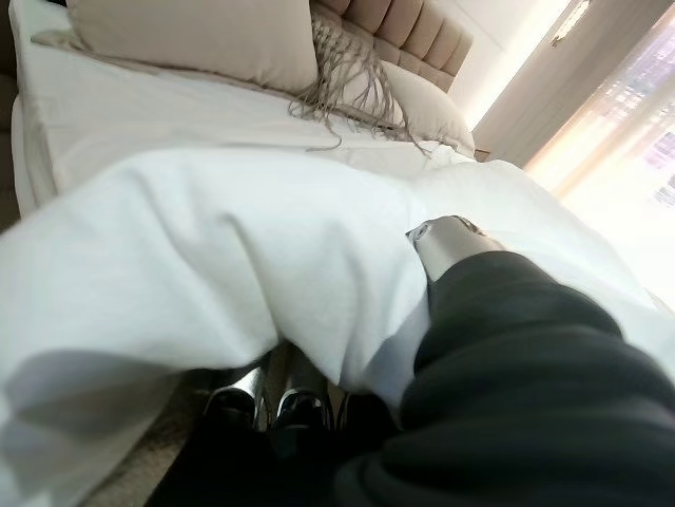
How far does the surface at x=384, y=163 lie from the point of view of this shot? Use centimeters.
85.4 cm
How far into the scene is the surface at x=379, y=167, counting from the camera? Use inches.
32.6 in
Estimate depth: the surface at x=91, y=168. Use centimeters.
42.1 cm
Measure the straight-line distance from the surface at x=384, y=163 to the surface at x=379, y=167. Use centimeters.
3.6 cm
